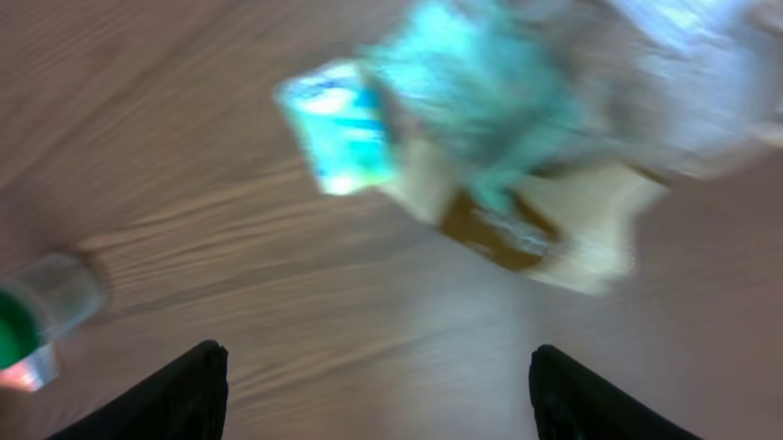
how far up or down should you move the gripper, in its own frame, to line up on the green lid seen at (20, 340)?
Down 13.0 centimeters
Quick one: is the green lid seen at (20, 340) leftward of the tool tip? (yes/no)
Yes
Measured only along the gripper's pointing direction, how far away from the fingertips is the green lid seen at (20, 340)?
Roughly 15.1 centimeters
